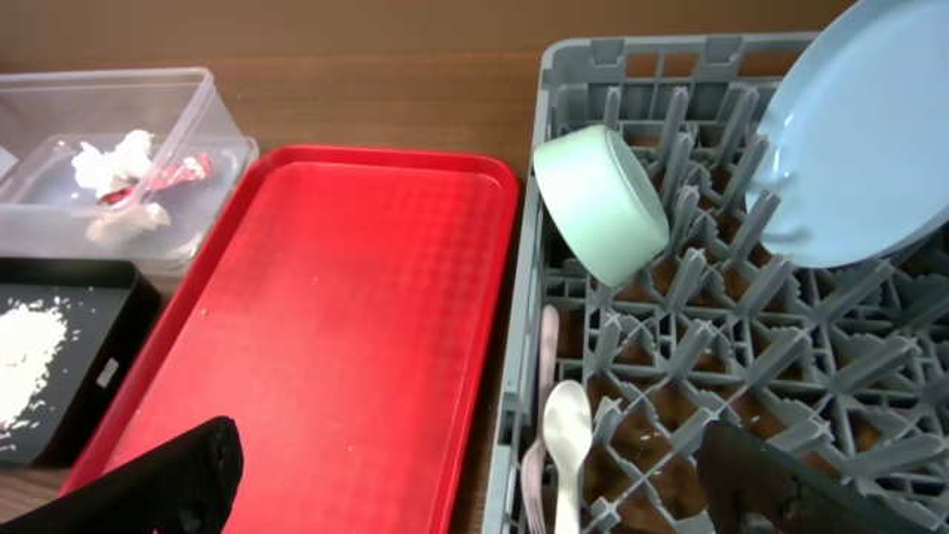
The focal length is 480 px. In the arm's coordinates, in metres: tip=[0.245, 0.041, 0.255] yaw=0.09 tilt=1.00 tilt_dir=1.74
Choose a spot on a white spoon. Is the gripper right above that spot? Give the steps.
White spoon: at (568, 420)
Going straight down, the gripper lands at: (511, 518)
Offset right in the image: about 0.037 m
Offset up in the image: about 0.061 m
Image right, in the arm's axes = (cos(yaw), sin(yaw)) = (cos(0.09), sin(0.09)) = (0.996, 0.090)
Image up, in the arm's axes = (-sin(yaw), cos(yaw)) = (-0.090, 0.996)
Move = offset right * image right + offset up * image up = 0.037 * (0.996, 0.090) + 0.061 * (-0.090, 0.996) = (0.031, 0.064) m
Goal = tip + move = (0.245, 0.041) + (0.031, 0.064) = (0.276, 0.105) m
Distance to move = sqrt(0.031^2 + 0.064^2) = 0.071 m
Lined up (within 0.02 m)? 0.071 >= 0.02, so no
